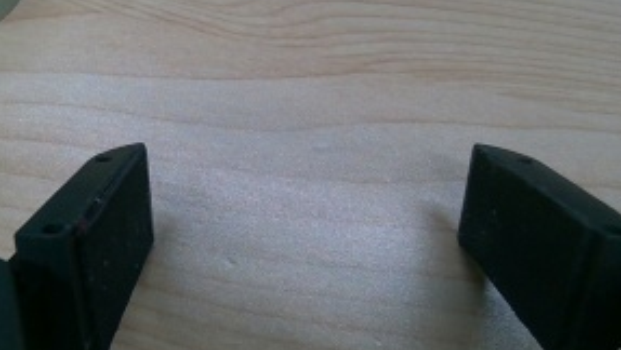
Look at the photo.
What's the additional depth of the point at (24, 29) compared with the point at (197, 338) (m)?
0.03 m
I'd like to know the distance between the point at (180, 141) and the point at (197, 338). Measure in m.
0.05 m
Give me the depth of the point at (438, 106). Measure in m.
0.13 m
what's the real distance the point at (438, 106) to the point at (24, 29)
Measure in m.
0.12 m
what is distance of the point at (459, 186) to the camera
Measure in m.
0.11 m
